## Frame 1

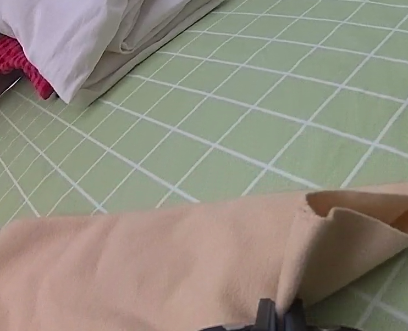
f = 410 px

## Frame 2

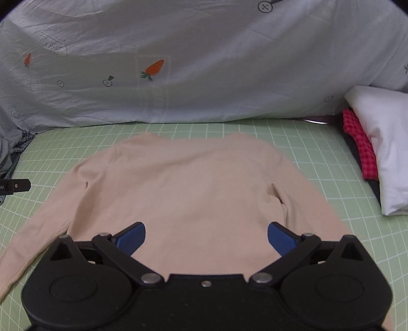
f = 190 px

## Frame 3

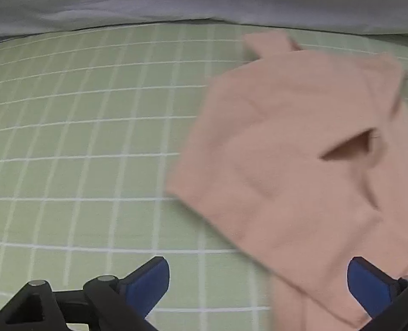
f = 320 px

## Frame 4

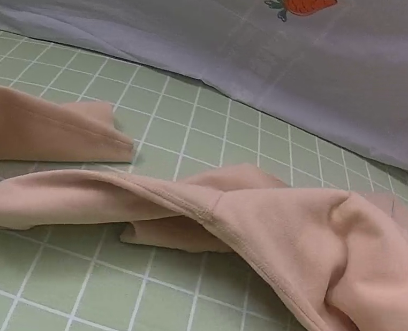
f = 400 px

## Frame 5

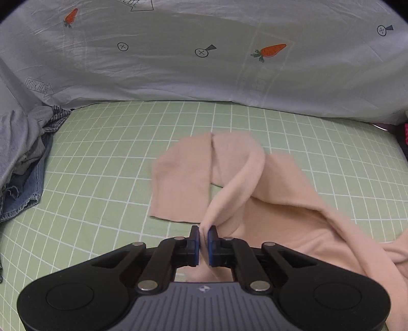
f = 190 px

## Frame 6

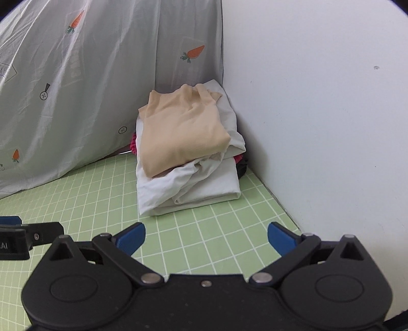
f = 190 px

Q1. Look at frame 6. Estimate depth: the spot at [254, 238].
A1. around 32.3 cm

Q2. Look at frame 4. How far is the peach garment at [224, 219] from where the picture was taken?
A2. around 23.8 cm

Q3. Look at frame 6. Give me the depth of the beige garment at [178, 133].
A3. around 37.0 cm

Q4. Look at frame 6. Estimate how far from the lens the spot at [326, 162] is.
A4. around 22.8 cm

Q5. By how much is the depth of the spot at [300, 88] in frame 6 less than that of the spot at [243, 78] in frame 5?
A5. 13.6 cm

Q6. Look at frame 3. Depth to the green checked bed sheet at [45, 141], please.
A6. around 29.6 cm

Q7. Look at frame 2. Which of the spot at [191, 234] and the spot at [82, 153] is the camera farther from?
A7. the spot at [82, 153]

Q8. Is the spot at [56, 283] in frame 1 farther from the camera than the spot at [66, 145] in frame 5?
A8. no

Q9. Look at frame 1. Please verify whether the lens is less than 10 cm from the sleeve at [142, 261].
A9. no

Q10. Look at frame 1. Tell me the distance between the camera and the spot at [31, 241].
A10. around 27.8 cm

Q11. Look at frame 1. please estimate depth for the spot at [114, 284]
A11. around 21.3 cm

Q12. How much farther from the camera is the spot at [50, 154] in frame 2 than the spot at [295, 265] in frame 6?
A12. 35.4 cm

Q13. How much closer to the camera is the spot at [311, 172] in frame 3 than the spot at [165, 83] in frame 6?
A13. 24.0 cm

